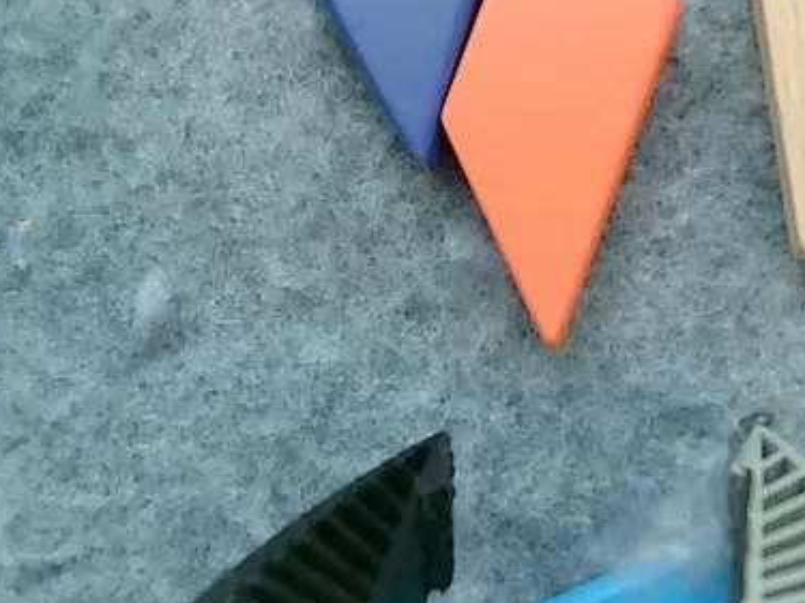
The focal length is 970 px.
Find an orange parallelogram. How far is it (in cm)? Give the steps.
Location: (569, 37)
Endpoints: (469, 41), (647, 105)
Size in the image = √((647 − 469)² + (105 − 41)²) = 189 px
Physical size ≈ 2.5 cm
Distance = focal length × physical size / size in the image = 970 × 2.5 / 189 = 12.8 cm
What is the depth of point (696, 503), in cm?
12.7
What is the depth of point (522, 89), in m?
0.12
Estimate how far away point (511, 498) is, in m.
0.13
